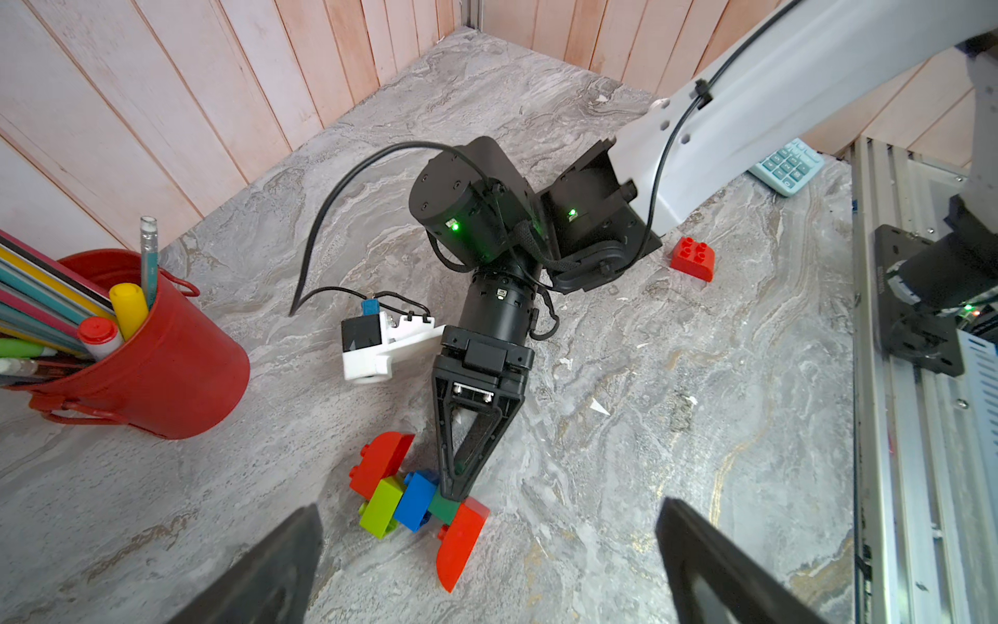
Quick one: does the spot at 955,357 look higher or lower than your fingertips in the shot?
higher
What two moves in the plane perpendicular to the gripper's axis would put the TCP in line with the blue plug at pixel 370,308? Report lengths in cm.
left: 9.6 centimeters, then down: 3.2 centimeters
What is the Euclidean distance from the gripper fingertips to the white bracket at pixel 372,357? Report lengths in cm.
approx. 18.7 centimeters
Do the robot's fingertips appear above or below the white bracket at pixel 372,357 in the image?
below
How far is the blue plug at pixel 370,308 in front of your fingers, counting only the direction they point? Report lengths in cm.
approx. 19.4 centimeters
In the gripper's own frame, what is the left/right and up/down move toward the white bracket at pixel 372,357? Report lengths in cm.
left: 8.6 centimeters, then down: 5.3 centimeters
